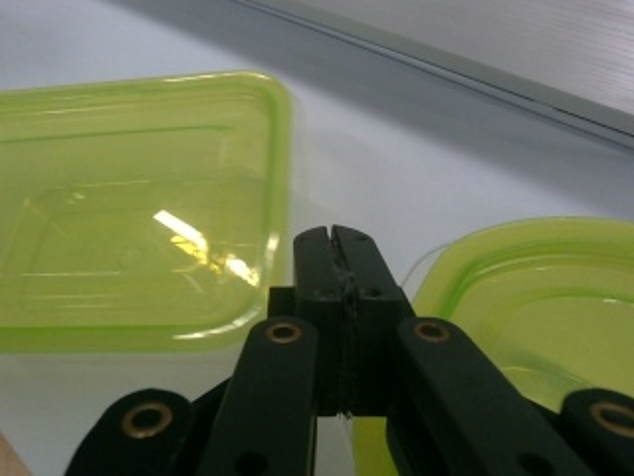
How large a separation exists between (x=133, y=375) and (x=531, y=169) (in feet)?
0.612

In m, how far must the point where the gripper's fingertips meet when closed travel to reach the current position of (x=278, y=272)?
0.066

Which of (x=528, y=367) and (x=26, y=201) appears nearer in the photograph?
(x=528, y=367)

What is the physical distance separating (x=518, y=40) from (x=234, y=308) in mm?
188

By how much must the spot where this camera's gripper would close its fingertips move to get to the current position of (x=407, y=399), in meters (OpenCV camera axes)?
(0.013, 0.018, -0.041)

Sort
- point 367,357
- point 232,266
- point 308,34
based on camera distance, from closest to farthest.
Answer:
point 367,357, point 232,266, point 308,34

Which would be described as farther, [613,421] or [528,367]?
[528,367]

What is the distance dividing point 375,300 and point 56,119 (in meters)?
0.230

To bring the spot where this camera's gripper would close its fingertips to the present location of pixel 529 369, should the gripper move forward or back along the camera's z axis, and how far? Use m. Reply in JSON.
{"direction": "forward", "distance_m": 0.021}

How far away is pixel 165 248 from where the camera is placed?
18.7cm

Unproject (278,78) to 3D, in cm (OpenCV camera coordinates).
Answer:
(-2.2, -8.9, 23.8)

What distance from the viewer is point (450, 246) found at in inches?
6.64

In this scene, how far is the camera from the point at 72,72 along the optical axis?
257mm

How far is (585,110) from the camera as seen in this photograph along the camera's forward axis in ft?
0.642

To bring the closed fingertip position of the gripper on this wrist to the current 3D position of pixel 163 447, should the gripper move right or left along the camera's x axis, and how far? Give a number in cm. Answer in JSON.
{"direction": "left", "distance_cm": 2.1}

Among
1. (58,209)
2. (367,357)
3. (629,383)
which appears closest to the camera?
(367,357)

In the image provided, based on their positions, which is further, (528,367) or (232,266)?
(232,266)

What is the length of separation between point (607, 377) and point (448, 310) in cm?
4.7

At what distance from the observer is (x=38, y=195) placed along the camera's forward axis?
0.684ft

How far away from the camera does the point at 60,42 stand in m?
0.275

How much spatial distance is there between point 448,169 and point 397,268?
0.183ft

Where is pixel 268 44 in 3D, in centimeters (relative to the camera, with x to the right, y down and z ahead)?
(-2.9, -11.5, 25.4)

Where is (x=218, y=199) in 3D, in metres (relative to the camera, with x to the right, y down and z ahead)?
(-0.046, -0.018, 0.198)

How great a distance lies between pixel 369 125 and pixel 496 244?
0.284ft

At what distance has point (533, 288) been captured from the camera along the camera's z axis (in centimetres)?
15.4

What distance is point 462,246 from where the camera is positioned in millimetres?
166

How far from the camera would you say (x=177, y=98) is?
23.3 cm
